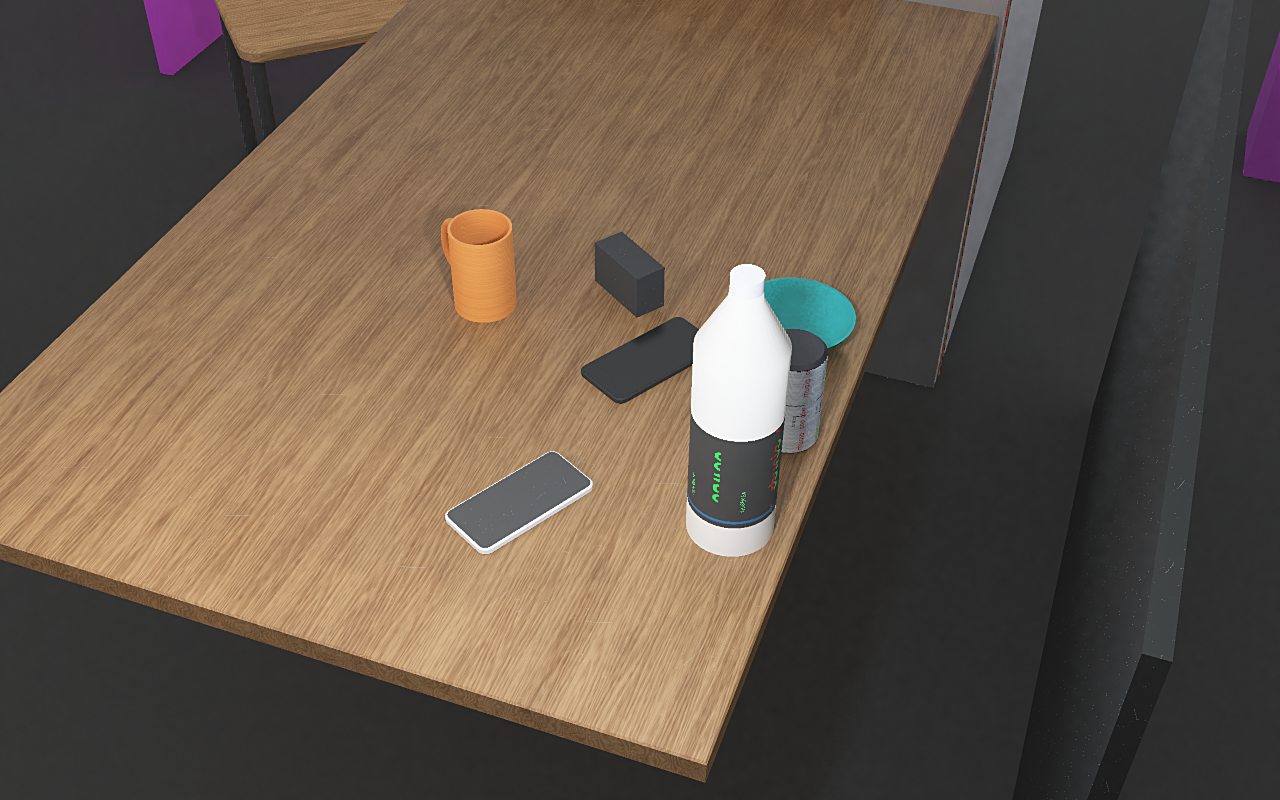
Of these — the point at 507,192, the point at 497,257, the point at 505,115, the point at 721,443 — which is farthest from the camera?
the point at 505,115

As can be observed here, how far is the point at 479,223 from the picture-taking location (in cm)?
169.9

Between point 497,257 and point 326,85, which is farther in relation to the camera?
point 326,85

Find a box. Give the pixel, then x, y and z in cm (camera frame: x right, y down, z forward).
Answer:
(629, 274), at (-1.2, -14.4, 169.0)

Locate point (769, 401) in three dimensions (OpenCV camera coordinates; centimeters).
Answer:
(11.6, 0.1, 131.5)

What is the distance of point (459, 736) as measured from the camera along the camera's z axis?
2.199 m

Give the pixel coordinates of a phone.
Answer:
(643,361)

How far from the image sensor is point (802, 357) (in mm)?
1478

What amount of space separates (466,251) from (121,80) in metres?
2.338

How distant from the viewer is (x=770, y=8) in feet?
7.525

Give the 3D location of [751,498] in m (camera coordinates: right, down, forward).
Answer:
(0.105, 0.093, 1.390)

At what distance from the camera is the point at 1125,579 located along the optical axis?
1.236 m

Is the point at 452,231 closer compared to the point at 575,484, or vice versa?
the point at 575,484

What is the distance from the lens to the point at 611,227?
72.92 inches

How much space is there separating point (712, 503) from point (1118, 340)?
1249 mm

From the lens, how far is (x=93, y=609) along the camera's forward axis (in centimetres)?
237.4

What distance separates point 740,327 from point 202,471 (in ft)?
1.996

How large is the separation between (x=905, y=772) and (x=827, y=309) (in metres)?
0.809

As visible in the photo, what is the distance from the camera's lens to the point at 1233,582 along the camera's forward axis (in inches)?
96.04
